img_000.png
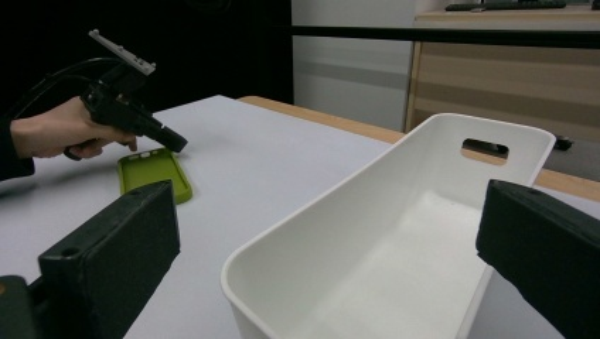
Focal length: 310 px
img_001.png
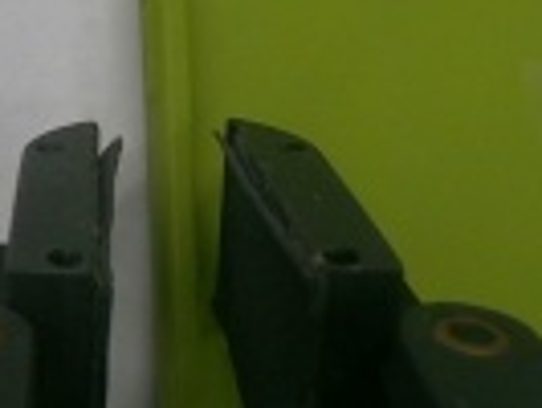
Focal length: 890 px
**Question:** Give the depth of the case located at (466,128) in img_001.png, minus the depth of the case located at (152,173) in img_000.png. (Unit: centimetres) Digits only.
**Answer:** -29.0

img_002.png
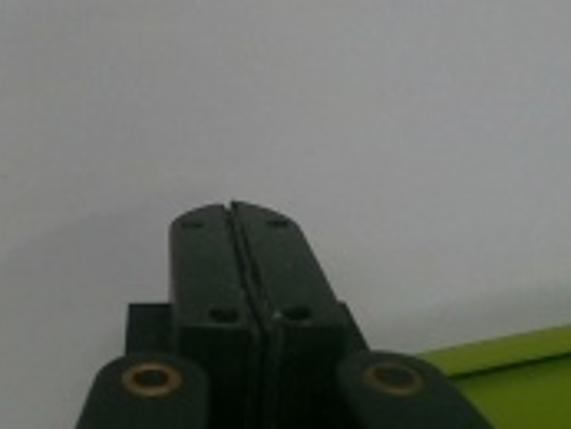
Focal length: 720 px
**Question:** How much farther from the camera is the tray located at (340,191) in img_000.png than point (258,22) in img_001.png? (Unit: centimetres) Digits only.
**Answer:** 7.3

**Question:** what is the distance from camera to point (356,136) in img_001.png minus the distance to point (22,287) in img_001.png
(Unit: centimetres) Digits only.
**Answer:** 5.6

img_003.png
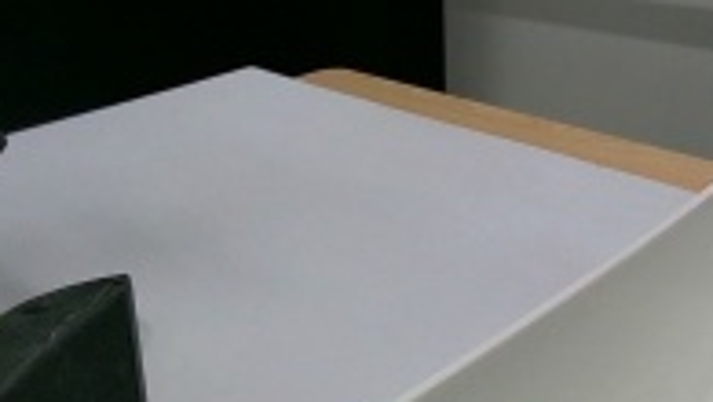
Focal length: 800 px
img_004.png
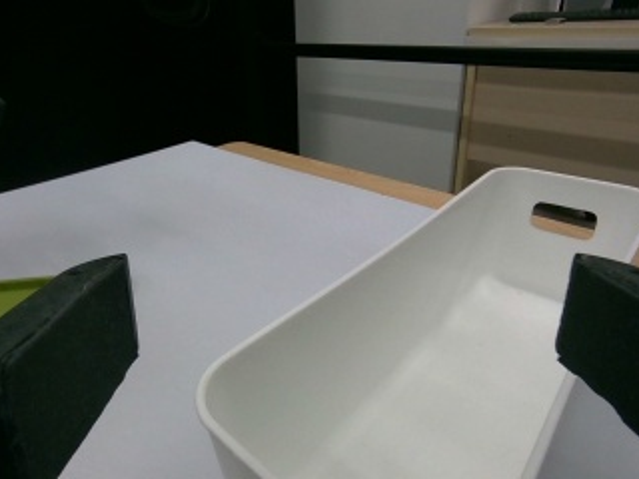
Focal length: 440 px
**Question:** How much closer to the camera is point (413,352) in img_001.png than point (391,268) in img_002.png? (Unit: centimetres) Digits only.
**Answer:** 5.7

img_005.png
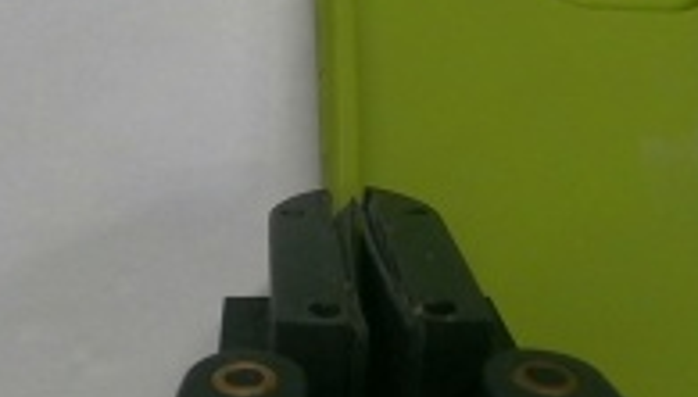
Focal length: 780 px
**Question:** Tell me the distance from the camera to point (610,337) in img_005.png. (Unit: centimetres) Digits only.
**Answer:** 11.0

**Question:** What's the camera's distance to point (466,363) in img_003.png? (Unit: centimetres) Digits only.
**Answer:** 17.6

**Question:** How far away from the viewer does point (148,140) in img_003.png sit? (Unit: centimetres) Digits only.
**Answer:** 63.0

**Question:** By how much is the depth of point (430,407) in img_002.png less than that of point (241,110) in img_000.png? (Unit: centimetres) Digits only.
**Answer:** 58.0

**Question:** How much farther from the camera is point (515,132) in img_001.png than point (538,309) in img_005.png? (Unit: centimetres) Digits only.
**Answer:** 2.2

